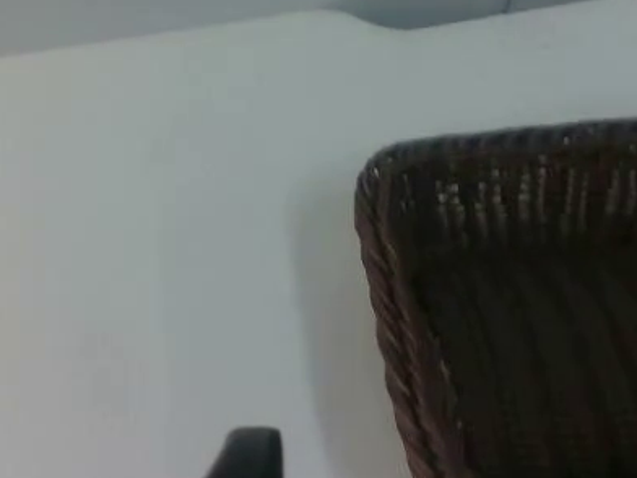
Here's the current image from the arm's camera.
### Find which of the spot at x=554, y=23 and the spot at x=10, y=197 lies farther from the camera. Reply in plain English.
I think the spot at x=554, y=23.

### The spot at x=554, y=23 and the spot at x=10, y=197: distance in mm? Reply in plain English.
Close to 347 mm.

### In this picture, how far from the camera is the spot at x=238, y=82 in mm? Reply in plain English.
Close to 591 mm.

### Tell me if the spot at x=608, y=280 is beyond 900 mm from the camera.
no

